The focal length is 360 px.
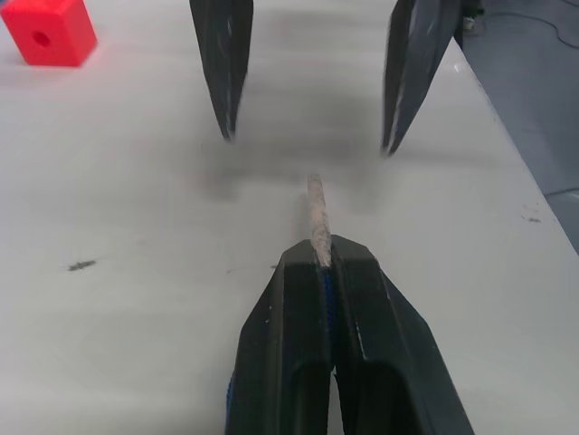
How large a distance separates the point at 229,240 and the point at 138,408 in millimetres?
55

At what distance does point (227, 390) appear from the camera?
87 millimetres

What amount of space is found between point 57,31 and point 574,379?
0.245 m

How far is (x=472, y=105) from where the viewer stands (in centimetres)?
18.1

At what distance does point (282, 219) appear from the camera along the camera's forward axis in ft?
0.421

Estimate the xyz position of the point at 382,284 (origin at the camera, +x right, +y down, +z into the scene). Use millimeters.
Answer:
(19, 14, 71)

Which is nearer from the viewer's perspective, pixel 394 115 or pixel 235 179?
pixel 394 115

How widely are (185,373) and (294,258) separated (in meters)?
0.046

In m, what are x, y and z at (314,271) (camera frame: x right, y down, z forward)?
(0.005, 0.011, 0.074)

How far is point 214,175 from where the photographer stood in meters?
0.142

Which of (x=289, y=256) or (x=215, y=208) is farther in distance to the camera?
(x=215, y=208)

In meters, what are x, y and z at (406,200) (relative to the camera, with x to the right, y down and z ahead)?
(0.045, -0.006, 0.135)

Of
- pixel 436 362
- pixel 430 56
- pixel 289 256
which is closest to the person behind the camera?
pixel 436 362

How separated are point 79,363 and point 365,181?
0.112 metres

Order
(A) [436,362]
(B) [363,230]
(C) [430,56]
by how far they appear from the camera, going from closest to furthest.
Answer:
(A) [436,362] < (C) [430,56] < (B) [363,230]

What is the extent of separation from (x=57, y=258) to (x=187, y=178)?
0.171ft

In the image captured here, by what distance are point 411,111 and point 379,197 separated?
0.040m

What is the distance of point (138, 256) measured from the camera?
117mm

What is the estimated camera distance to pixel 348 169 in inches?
5.70

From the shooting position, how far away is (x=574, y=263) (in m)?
0.120

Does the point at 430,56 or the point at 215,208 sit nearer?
the point at 430,56

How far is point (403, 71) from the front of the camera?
102 millimetres

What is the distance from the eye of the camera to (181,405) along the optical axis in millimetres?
89
